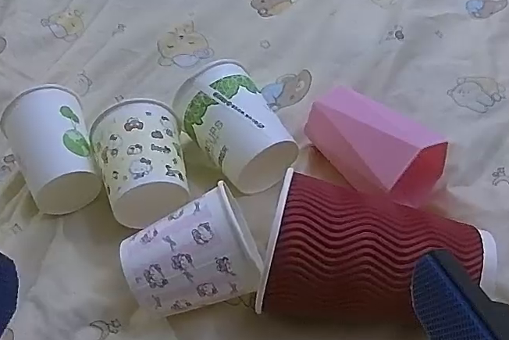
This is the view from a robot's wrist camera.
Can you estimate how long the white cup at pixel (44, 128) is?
10.0 cm.
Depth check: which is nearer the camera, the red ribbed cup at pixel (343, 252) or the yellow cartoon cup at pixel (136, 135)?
The red ribbed cup.
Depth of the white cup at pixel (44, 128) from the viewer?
34.4 cm.
